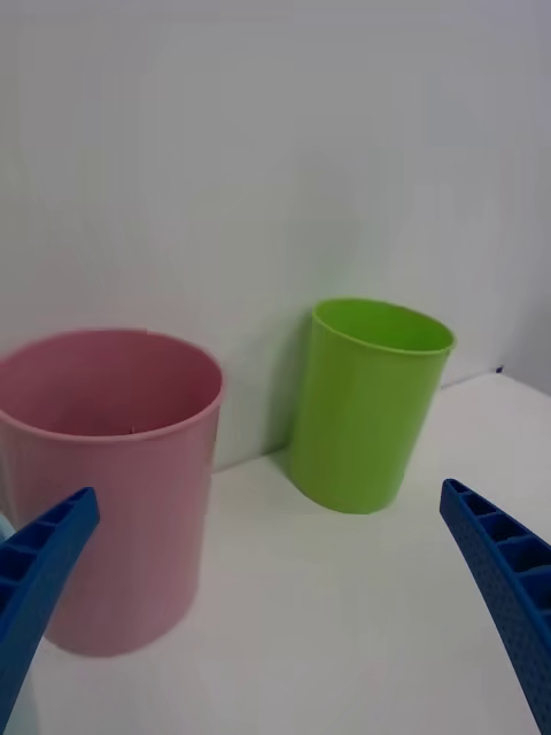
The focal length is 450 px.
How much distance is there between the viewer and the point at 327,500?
0.55 metres

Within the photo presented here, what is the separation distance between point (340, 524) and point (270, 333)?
239 millimetres

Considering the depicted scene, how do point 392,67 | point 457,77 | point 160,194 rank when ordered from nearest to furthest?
point 160,194, point 392,67, point 457,77

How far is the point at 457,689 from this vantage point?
36.9 centimetres

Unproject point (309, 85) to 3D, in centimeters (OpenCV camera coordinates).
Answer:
(3.3, -26.7, 42.1)

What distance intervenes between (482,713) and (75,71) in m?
0.57

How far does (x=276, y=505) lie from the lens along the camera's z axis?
0.54 m

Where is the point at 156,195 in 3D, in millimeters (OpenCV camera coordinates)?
(-101, -150, 386)

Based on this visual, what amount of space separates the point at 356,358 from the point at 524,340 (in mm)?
715

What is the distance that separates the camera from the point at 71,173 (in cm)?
34.2

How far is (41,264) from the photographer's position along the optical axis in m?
0.36

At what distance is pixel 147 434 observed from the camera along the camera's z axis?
27.0 cm

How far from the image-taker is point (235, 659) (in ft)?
1.23

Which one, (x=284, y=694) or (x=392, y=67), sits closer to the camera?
(x=284, y=694)

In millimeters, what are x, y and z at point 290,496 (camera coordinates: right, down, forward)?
(21, 157, 560)

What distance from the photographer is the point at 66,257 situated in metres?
0.37

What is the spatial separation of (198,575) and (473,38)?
649mm

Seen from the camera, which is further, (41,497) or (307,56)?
(307,56)

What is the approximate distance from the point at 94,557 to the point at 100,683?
0.391ft

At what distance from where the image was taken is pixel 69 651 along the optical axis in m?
0.36

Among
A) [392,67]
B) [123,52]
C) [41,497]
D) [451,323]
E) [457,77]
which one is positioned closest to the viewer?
[41,497]

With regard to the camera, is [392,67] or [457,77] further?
[457,77]

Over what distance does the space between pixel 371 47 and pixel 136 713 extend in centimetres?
61.5
